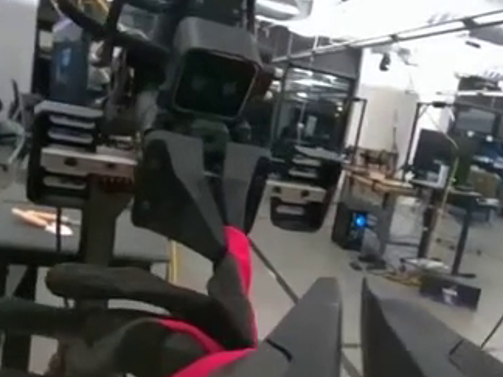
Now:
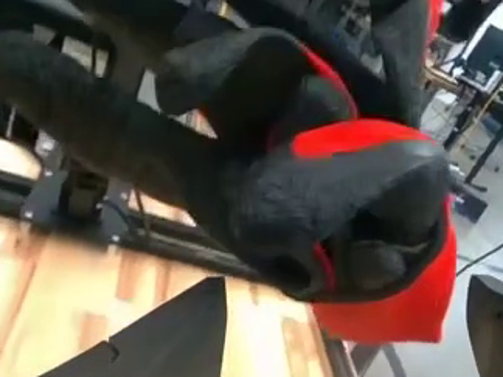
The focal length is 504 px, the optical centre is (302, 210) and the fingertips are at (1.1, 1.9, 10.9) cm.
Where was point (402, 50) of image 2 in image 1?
[224, 296]
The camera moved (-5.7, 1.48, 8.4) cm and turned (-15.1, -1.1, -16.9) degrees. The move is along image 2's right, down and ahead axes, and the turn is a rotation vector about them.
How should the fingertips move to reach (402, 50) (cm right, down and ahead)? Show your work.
Same point in image 1: (224, 296)
Lens distortion: small
With the camera's turn undone = (224, 296) rotated by (15.1, 1.1, 16.9) degrees = (232, 139)
Disparity in x = 232 − 402 = -170 px
Pixels from centre = 232 − 302 = -70 px
Depth = (focal length × move right − pixels from centre × move ahead) ÷ disparity = (504 × (-5.7) − (-70) × 8.4) ÷ (-170) = (-2872.8 − (-588)) ÷ (-170) = -2284.8 ÷ (-170) = 13.4 cm
Right of the camera = (x − centre x) × depth ÷ focal length = (402 − 302) × 13.4 ÷ 504 = 2.7 cm
Down from the camera = (y − centre y) × depth ÷ focal length = (50 − 210) × 13.4 ÷ 504 = -4.3 cm
Offset = (right, down, depth) − fingertips = (2.7, -4.3, 13.4) − (1.1, 1.9, 10.9) = (1.6, -6.2, 2.5) cm
Between the fingers? no
